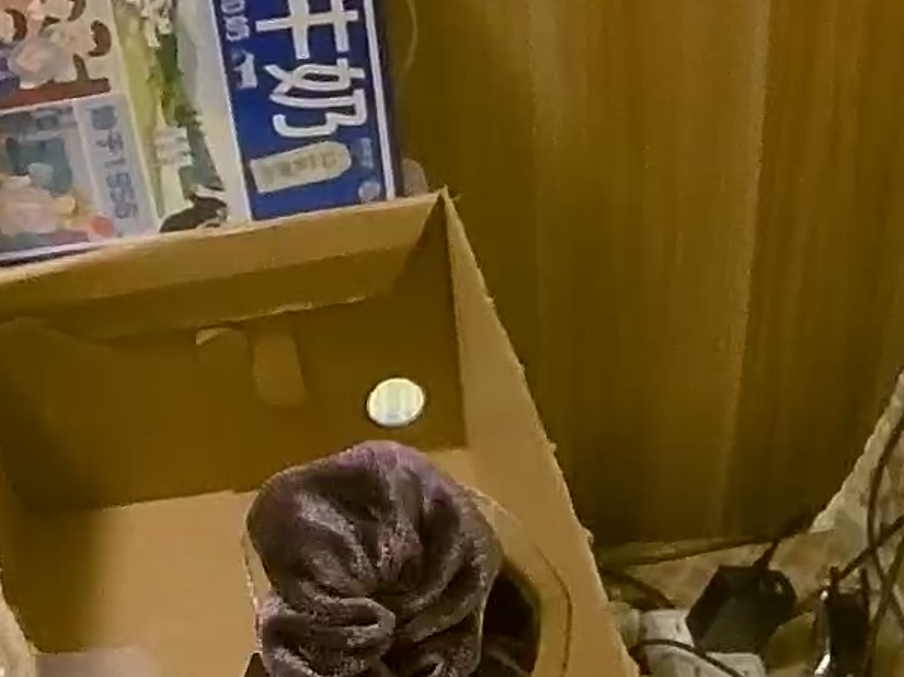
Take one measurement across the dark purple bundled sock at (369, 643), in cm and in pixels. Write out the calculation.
Actual span ≈ 2.6 cm
Edge pixels: (258, 617), (472, 667)
Span in pixels = √((472 - 258)² + (667 - 617)²) = 220 px
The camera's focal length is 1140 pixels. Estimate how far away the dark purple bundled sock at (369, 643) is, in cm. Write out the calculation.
Depth = focal length × actual span / span in pixels = 1140 × 2.6 / 220 = 13.5 cm
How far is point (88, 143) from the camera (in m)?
0.646
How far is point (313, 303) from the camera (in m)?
0.450
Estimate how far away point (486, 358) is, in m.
0.398
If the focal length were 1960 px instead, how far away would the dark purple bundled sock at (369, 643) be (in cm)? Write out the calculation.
Depth = focal length × actual span / span in pixels = 1960 × 2.6 / 220 = 23.2 cm
